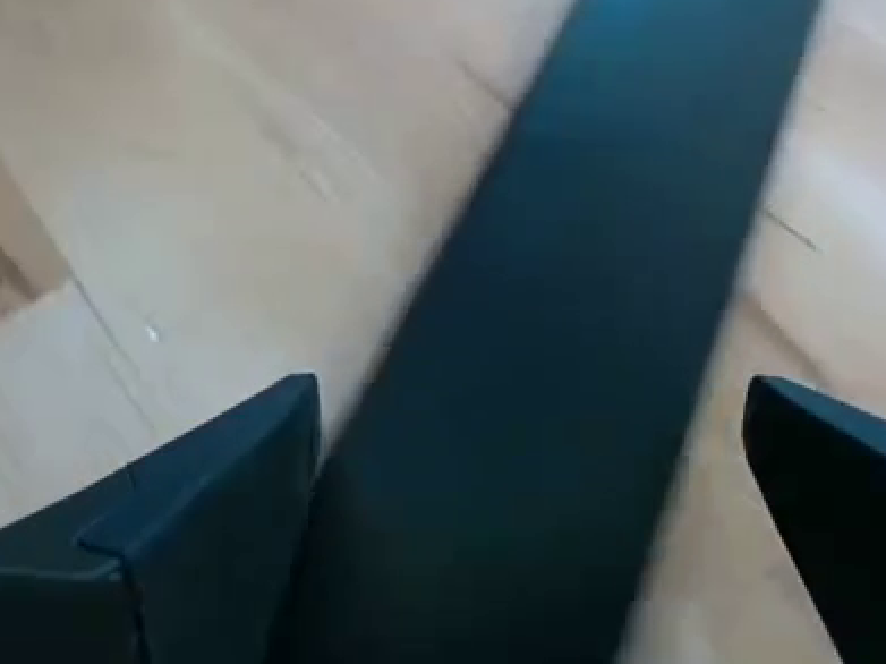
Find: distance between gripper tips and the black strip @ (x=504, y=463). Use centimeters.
1.2 centimeters in a straight line.
